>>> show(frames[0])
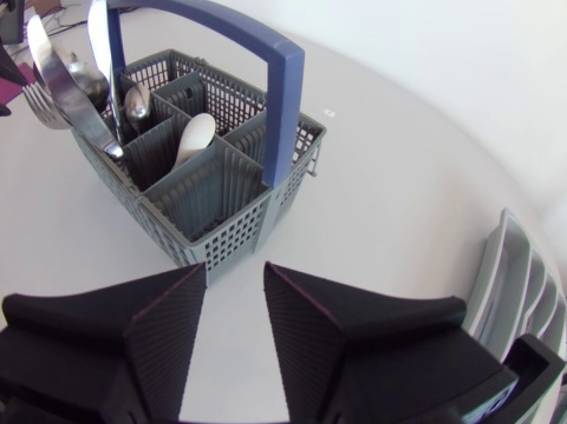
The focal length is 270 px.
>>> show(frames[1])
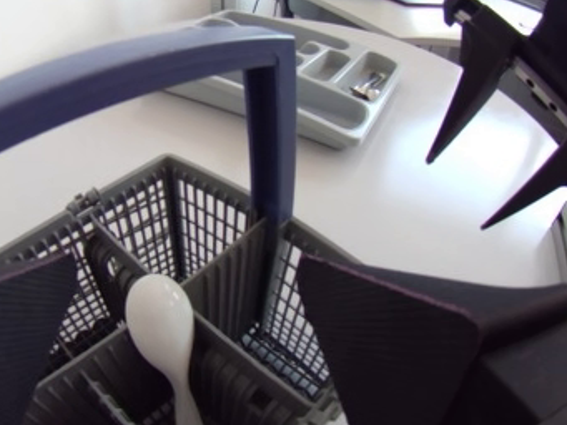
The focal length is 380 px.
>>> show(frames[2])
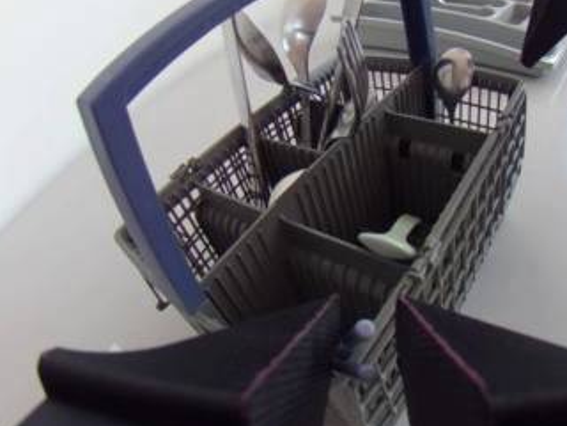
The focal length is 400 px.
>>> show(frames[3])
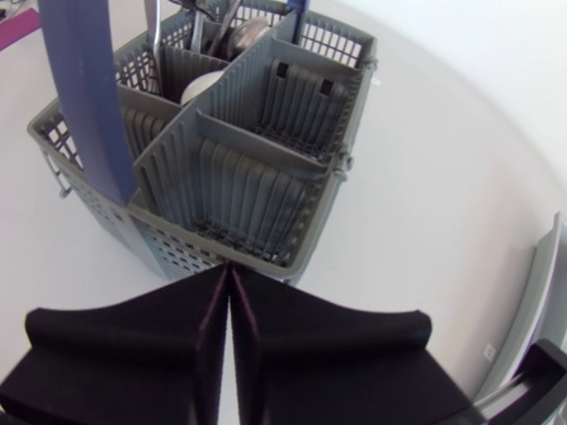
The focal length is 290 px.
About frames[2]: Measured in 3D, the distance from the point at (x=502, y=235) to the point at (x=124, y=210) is 10 inches.
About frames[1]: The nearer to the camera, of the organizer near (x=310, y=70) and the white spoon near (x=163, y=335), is the white spoon.
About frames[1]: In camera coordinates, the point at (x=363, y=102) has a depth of 18 inches.
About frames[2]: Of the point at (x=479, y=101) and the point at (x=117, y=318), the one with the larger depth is the point at (x=117, y=318).
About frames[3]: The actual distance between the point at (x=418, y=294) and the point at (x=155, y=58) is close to 12 inches.
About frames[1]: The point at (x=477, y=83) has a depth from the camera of 7 inches.
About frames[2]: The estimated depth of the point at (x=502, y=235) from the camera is 11 inches.
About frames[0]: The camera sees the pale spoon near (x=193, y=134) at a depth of 7 inches.
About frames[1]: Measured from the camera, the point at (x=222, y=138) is 17 inches away.
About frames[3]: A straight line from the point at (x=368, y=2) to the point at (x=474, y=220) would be 21 inches long.
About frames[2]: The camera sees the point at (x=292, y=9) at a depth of 10 inches.
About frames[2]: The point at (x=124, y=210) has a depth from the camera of 5 inches.
